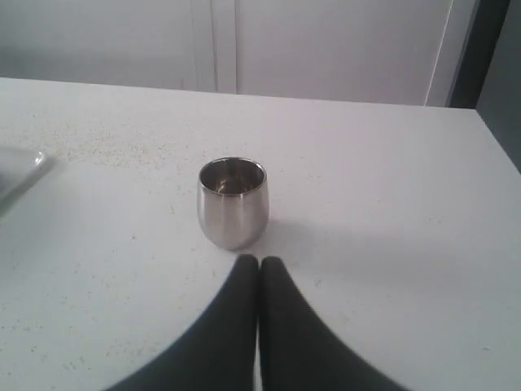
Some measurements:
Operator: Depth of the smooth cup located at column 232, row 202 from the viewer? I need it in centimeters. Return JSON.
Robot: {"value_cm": 38.6}
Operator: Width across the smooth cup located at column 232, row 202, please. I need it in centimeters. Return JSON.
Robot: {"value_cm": 7.4}
